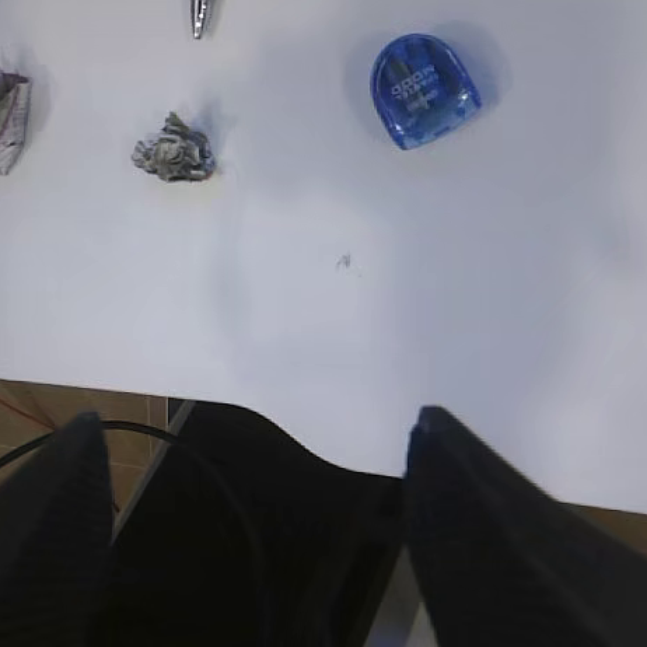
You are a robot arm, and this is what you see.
Fingers up or down in cam image for the blue pencil sharpener at pixel [426, 94]: up
the blue pencil sharpener at pixel [426, 94] sideways distance from gripper: right 7.1 cm
the blue pencil sharpener at pixel [426, 94] offset from the gripper tips along pointing direction: 17.1 cm
